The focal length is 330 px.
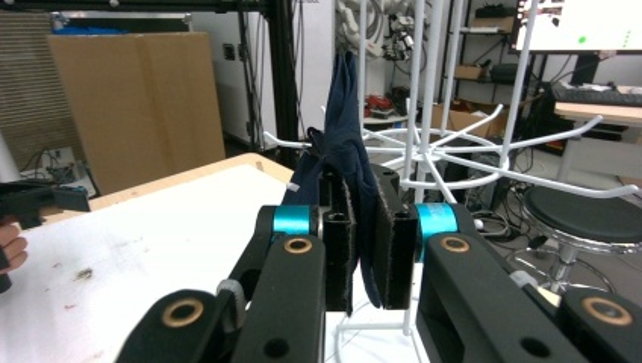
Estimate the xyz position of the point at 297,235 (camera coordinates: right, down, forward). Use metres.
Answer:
(-0.005, 0.012, 0.072)

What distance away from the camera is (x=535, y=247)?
97.4cm

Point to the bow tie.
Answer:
[344, 129]

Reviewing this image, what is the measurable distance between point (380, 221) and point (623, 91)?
5.488 ft

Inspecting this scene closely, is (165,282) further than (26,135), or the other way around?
(26,135)

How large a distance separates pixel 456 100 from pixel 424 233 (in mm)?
2984

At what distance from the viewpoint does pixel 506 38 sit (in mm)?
2772

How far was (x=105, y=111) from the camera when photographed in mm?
1684

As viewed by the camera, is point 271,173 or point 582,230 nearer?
point 271,173

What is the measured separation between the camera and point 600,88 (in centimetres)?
129.3

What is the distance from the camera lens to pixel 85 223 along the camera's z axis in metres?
0.523

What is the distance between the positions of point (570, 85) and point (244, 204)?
58.90 inches

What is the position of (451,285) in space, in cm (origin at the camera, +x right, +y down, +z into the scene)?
(2.3, 1.9, 5.8)

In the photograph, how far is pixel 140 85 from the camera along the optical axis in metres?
1.748

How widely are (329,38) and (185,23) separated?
41.06 inches

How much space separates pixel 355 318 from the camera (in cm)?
34.5

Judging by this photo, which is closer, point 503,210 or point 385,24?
point 503,210

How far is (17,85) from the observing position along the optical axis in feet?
6.540
